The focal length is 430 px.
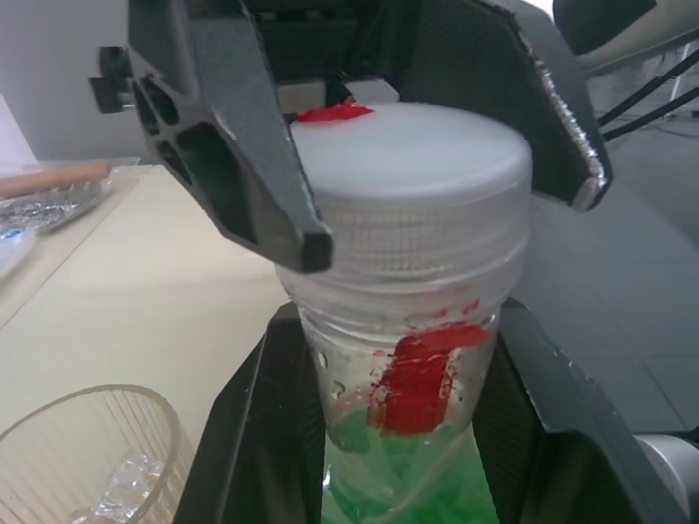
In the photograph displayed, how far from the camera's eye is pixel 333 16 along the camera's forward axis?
9.2 cm

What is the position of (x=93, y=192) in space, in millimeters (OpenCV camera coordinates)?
(-299, -81, 500)

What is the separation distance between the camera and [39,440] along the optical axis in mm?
155

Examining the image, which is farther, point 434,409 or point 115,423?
point 115,423

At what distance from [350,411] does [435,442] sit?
0.57 inches

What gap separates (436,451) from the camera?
0.220ft

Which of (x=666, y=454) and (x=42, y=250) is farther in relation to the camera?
(x=42, y=250)

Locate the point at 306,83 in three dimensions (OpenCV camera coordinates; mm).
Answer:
(-10, -42, 101)

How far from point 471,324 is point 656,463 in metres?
0.34

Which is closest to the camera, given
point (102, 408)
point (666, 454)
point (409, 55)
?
point (409, 55)

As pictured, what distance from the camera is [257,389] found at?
0.06 metres

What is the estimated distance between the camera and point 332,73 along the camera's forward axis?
10.1 cm

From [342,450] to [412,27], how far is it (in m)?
0.08

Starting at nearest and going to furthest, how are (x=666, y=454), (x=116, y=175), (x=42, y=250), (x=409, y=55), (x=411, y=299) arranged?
(x=411, y=299) < (x=409, y=55) < (x=666, y=454) < (x=42, y=250) < (x=116, y=175)

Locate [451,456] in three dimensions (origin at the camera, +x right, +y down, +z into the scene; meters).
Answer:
(0.017, 0.032, 0.069)

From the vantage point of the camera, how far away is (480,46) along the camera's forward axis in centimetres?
6.5

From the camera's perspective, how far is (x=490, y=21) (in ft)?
0.20

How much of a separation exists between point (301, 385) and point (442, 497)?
0.03 m

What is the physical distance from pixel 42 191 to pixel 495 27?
596 millimetres

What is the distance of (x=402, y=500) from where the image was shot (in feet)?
0.24

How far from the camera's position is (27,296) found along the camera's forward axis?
371 millimetres

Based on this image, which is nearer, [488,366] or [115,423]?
[488,366]

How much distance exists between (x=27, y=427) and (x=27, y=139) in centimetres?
74.5
